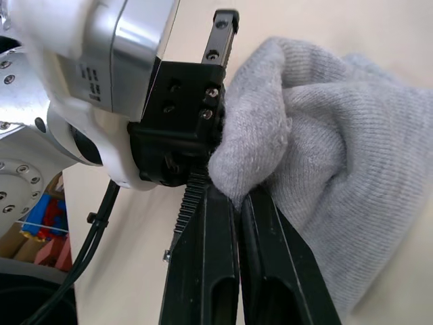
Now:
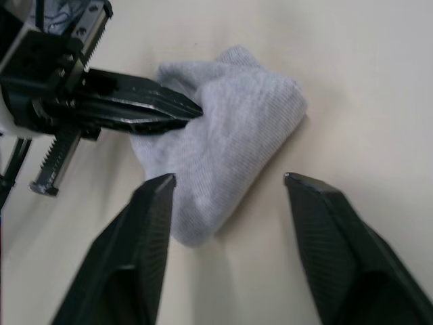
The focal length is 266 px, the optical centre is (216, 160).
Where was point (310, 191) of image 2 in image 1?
on the gripper
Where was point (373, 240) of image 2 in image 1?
on the gripper
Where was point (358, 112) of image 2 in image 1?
out of view
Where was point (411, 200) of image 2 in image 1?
out of view
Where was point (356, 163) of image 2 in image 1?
out of view
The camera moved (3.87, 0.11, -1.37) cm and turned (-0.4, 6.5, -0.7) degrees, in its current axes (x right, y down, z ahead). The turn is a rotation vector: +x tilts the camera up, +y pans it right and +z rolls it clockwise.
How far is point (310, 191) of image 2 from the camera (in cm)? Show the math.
Match in image 1: it moves with the camera, so can't triangulate
Estimated depth ≈ 8.4 cm
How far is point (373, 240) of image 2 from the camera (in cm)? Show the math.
Match in image 1: it moves with the camera, so can't triangulate
Estimated depth ≈ 6.3 cm
